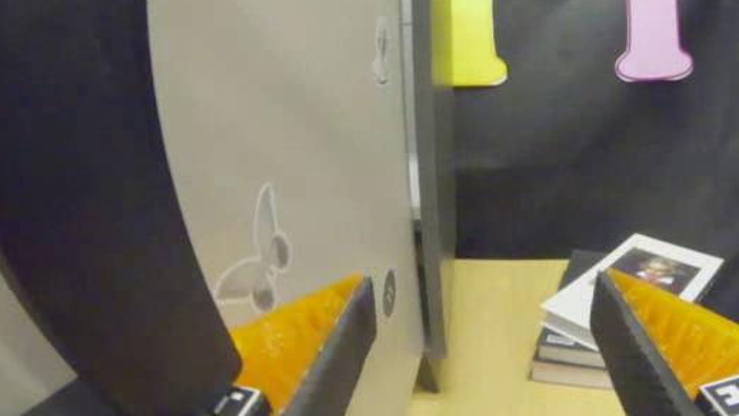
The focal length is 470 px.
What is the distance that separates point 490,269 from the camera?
2.524 ft

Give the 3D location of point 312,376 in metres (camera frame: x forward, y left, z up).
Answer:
(0.106, 0.016, -0.048)

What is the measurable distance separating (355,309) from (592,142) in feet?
2.38

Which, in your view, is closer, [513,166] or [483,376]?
[483,376]

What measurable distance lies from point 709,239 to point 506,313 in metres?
0.47

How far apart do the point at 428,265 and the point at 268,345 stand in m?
0.31

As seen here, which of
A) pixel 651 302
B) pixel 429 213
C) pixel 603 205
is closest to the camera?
pixel 651 302

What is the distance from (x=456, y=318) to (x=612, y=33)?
595 mm

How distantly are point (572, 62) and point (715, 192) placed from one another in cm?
41.3

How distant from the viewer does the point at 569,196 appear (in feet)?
2.59

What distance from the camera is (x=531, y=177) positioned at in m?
0.79

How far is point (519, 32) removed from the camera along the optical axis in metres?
0.69

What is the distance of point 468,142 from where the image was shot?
800mm

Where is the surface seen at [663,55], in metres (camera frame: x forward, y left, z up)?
(0.624, -0.504, 0.282)

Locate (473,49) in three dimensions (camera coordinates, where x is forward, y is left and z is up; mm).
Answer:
(725, -175, 308)

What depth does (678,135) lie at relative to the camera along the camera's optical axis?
0.68 meters

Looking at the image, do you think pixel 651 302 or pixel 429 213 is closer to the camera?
pixel 651 302

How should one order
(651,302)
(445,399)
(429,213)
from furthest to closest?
(445,399) > (429,213) > (651,302)

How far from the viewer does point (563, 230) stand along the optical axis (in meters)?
0.82

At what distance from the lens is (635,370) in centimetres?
9.8

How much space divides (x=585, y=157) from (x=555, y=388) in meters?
0.47

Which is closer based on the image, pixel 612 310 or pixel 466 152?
pixel 612 310

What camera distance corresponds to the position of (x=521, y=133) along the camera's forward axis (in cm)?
76.4
